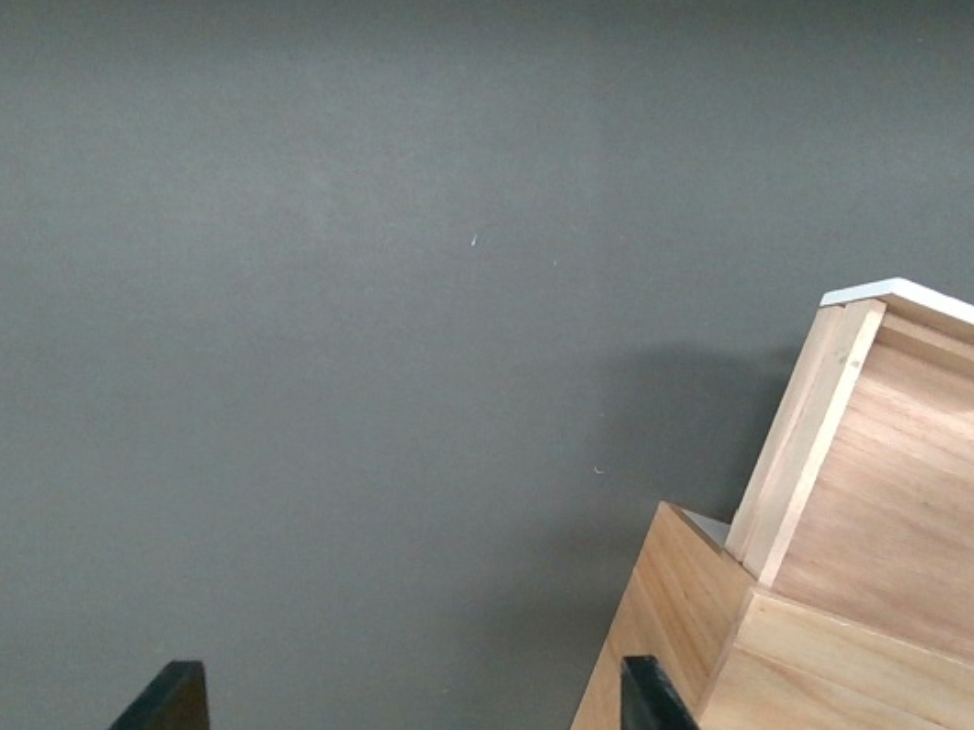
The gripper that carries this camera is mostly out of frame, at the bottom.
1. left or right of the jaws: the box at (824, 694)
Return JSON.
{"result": "right"}
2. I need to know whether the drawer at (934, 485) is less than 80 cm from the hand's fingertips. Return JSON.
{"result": true}
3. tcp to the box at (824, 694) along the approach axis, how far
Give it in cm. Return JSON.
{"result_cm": 19.8}
